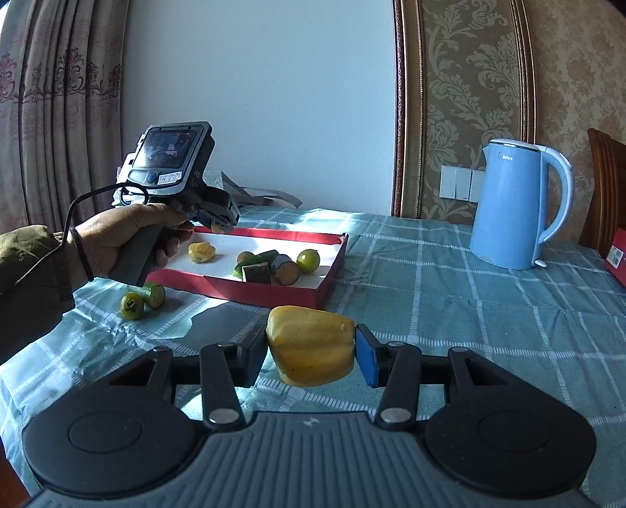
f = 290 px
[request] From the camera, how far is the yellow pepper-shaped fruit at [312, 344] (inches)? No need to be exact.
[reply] 5 in.
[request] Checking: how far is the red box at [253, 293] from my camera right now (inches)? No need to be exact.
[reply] 14 in.
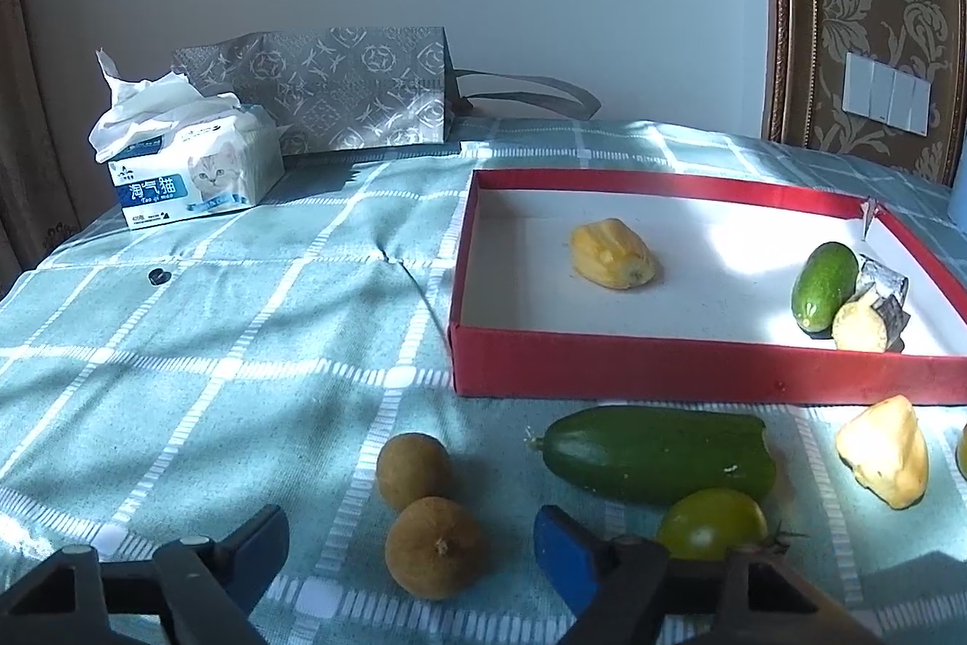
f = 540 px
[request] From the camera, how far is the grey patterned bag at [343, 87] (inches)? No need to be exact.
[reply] 18 in.
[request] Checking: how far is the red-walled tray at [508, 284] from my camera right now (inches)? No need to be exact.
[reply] 11 in.
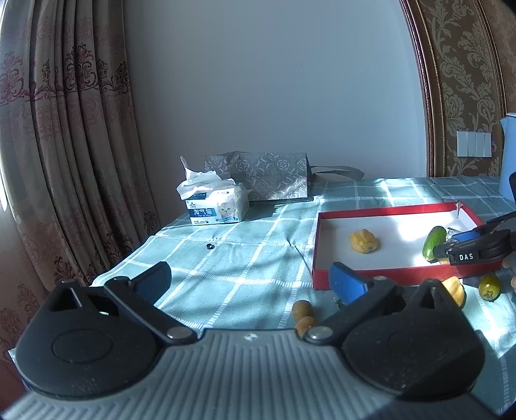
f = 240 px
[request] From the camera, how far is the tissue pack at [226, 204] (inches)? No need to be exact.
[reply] 21 in.
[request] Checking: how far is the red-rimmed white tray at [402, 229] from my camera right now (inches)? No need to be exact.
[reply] 15 in.
